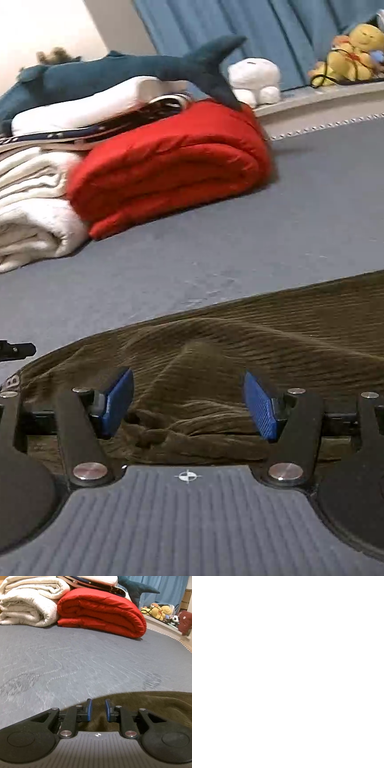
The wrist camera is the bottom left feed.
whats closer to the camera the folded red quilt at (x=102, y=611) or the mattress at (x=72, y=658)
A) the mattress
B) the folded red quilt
A
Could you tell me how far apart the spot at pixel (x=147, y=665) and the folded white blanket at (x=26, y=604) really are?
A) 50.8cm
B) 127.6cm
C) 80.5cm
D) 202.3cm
C
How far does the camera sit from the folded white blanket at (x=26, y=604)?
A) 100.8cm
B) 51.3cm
B
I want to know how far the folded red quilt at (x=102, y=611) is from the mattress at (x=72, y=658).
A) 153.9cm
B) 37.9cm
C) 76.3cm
B
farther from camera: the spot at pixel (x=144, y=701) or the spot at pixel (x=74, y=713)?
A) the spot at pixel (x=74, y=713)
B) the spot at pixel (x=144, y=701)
B
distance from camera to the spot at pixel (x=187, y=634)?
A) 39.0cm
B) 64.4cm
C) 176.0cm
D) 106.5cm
D
